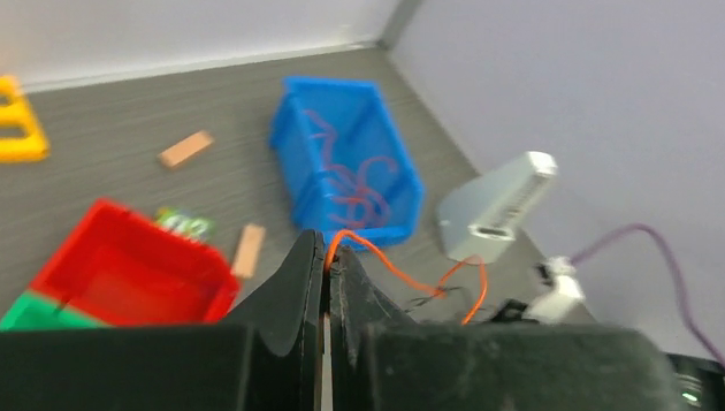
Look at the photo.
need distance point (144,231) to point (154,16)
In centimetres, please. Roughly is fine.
That's roughly 34 cm.
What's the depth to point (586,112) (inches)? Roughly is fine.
I'd estimate 32 in.
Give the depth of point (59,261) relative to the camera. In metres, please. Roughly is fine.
Depth: 0.46 m.
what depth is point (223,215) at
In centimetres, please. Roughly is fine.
Roughly 66 cm from the viewpoint.
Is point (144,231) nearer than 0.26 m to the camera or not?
No.
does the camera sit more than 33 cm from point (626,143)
Yes.
